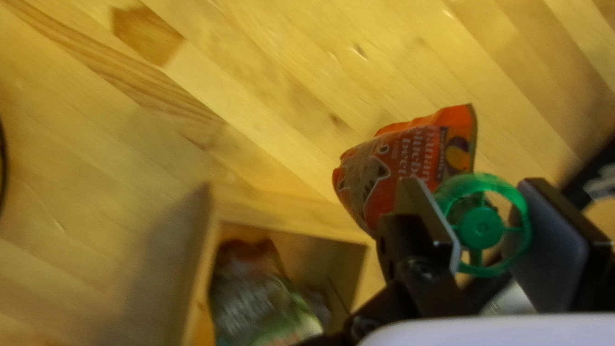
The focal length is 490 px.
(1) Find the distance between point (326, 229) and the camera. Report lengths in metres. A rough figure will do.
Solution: 0.35 m
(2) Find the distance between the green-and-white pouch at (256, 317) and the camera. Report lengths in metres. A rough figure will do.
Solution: 0.31 m
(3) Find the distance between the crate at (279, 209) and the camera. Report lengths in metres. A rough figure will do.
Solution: 0.35 m
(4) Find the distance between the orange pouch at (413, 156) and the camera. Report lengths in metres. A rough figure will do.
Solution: 0.21 m
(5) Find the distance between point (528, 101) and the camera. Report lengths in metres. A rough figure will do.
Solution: 0.42 m
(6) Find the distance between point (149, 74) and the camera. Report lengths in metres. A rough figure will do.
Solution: 0.33 m
